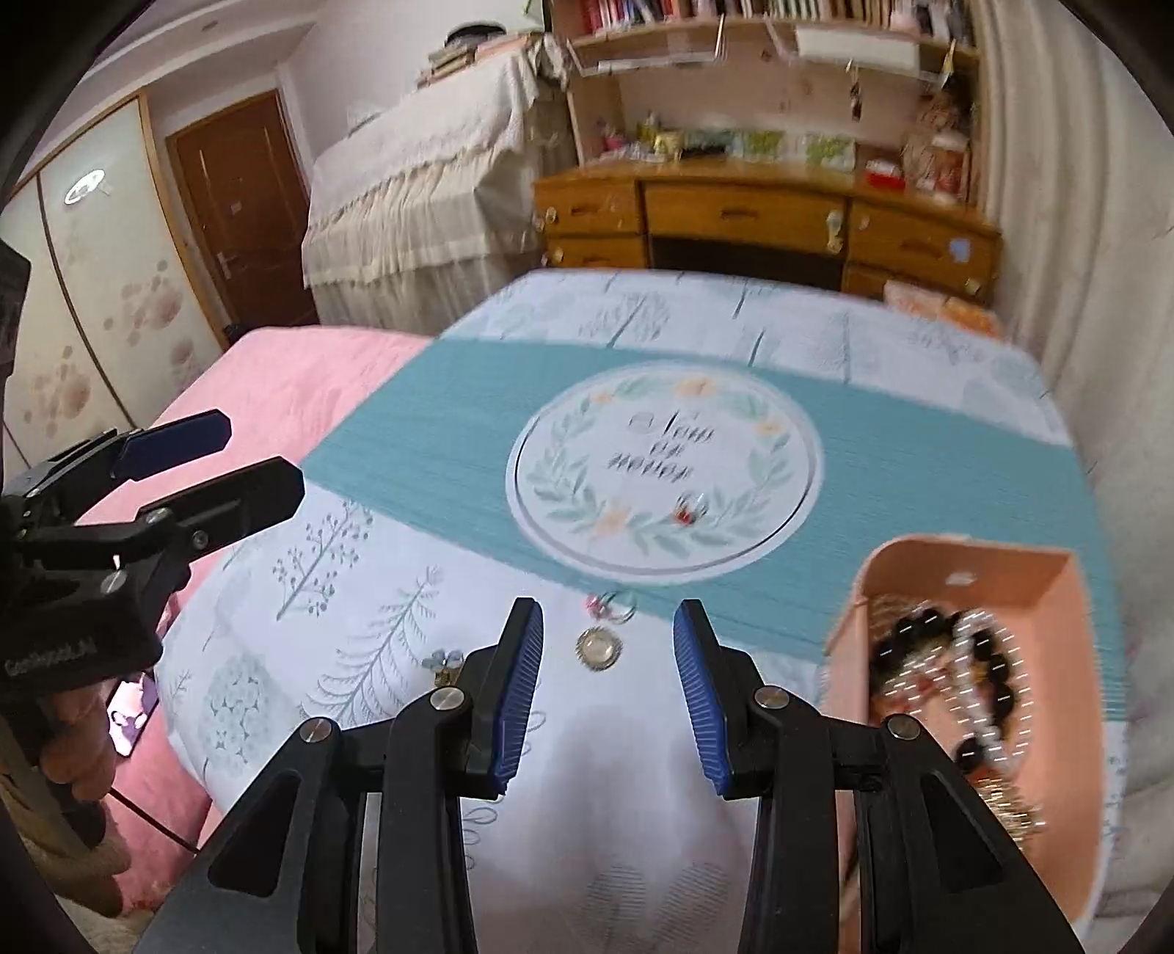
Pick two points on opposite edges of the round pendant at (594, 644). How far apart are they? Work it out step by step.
Actual size ≈ 2.2 cm
Edge pixels: (582, 632), (614, 664)
Size in pixels = √((614 - 582)² + (664 - 632)²) = 45 px
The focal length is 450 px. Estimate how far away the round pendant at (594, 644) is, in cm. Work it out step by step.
Distance = focal length · actual size / size in pixels = 450 · 2.2 / 45 = 22.0 cm
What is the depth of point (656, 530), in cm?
24.7
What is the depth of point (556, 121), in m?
1.05
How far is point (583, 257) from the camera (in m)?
1.16
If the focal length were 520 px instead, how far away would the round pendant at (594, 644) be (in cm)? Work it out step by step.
Distance = focal length · actual size / size in pixels = 520 · 2.2 / 45 = 25.4 cm
